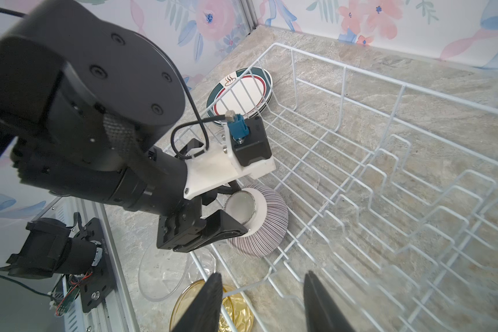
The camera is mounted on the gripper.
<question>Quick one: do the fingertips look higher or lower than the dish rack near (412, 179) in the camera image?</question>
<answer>lower</answer>
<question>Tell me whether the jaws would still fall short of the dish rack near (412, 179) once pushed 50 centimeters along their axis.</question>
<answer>no</answer>
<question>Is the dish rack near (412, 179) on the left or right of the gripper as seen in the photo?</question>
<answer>right</answer>
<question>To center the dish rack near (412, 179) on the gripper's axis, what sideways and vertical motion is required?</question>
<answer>right by 23.3 centimeters, down by 5.4 centimeters</answer>
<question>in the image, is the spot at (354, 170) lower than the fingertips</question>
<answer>no</answer>
